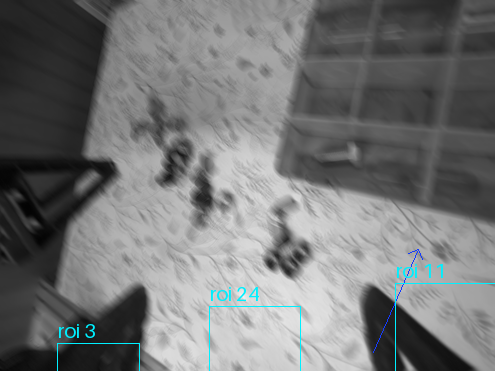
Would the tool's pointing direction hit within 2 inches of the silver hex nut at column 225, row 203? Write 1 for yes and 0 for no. 0
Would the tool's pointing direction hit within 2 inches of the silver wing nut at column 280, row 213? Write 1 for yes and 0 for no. 0
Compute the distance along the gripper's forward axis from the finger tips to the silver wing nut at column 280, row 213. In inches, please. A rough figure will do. 7 inches or so.
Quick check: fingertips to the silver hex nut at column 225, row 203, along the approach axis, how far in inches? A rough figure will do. Approx. 9 inches.
